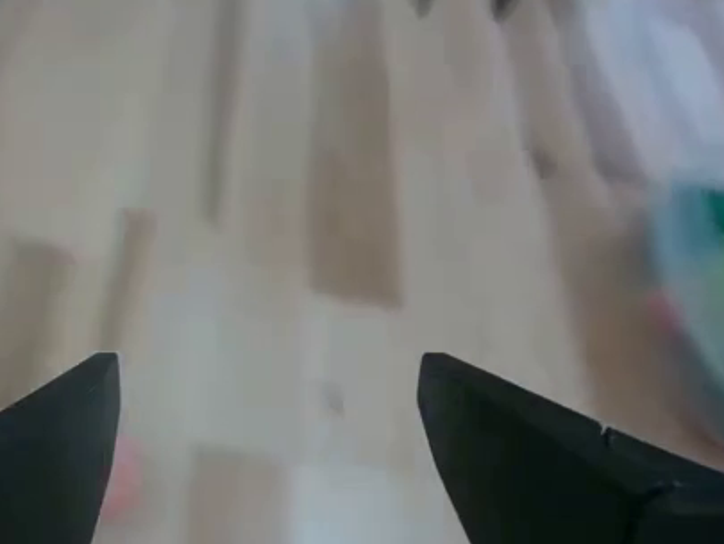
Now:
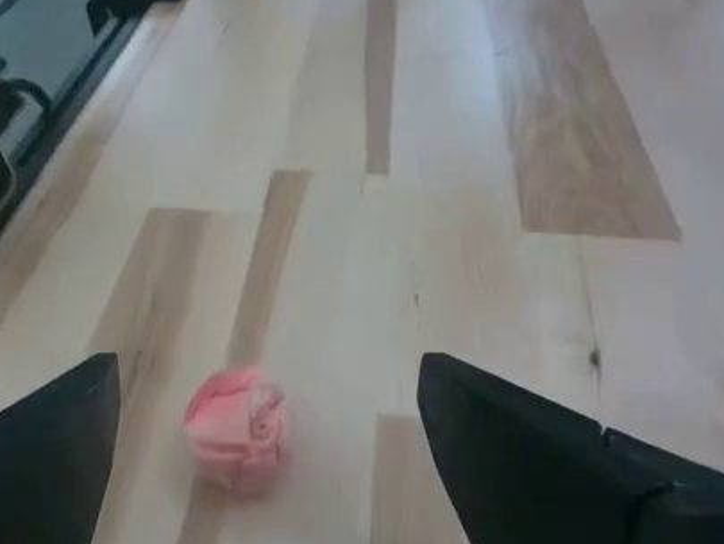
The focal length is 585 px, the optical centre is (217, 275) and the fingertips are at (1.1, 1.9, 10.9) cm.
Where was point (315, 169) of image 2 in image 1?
[155, 211]
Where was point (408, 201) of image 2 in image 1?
[231, 251]
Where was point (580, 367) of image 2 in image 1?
[327, 413]
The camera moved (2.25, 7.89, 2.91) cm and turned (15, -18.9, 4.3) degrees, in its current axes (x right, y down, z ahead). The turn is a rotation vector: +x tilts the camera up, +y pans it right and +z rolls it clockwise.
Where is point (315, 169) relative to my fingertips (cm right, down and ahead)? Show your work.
In image 1: (155, 211)
Lens distortion: small
Without the rotation = (155, 211) rotated by (-15, 18.9, -4.3) degrees = (353, 364)
Parallax in y = 364 - 169 = 195 px
Pixels from centre = 364 - 275 = 89 px
Depth = (focal length * move down - pixels from centre * move ahead) / parallax = (585 * 7.89 - 89 * 2.91) / 195 = (4615.65 - 258.99) / 195 = 4356.66 / 195 = 22.3 cm
Right of the camera = (x - centre x) * depth / focal length = (315 - 217) * 22.3 / 585 = 3.7 cm
Down from the camera = (y - centre y) * depth / focal length = (169 - 275) * 22.3 / 585 = -4.0 cm
From the fingertips = (right, down, depth) - fingertips = (3.7, -4.0, 22.3) - (1.1, 1.9, 10.9) = (2.6, -5.9, 11.4) cm
Is that point where the fingertips would close? no
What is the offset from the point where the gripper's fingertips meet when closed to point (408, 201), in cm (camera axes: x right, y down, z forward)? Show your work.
In image 1: (231, 251)
Lens distortion: small
Without the rotation = (231, 251) rotated by (-15, 18.9, -4.3) degrees = (441, 402)
Parallax in y = 402 - 201 = 201 px
Pixels from centre = 402 - 275 = 127 px
Depth = (focal length * move down - pixels from centre * move ahead) / parallax = (585 * 7.89 - 127 * 2.91) / 201 = (4615.65 - 369.57) / 201 = 4246.08 / 201 = 21.1 cm
Right of the camera = (x - centre x) * depth / focal length = (408 - 217) * 21.1 / 585 = 6.9 cm
Down from the camera = (y - centre y) * depth / focal length = (201 - 275) * 21.1 / 585 = -2.7 cm
From the fingertips = (right, down, depth) - fingertips = (6.9, -2.7, 21.1) - (1.1, 1.9, 10.9) = (5.8, -4.6, 10.2) cm
Is that point where the fingertips would close? no
